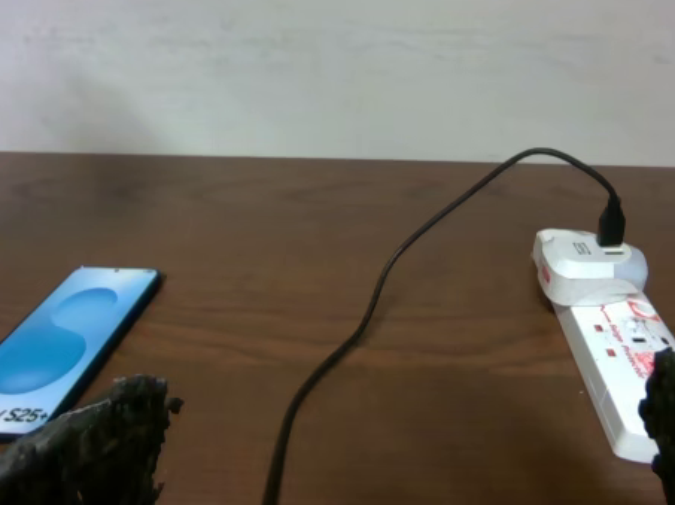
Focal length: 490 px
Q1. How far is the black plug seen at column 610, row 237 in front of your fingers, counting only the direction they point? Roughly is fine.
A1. 0.24 metres.

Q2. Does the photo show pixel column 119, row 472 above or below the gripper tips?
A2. Below.

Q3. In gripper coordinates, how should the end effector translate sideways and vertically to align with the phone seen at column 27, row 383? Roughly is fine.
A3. 0.22 metres to the left, then 0.13 metres down.

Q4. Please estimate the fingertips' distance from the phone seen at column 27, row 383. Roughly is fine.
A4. 0.30 metres.

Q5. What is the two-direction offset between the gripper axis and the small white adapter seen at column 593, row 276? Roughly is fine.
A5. 0.14 metres to the right, then 0.09 metres down.

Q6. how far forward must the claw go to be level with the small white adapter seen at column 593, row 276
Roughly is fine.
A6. 0.22 metres.

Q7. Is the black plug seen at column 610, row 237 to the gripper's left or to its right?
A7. Right.

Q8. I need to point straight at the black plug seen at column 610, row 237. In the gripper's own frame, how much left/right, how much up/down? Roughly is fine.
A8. 0.16 metres to the right, then 0.07 metres down.

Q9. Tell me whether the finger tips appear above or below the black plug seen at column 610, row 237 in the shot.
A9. Below.

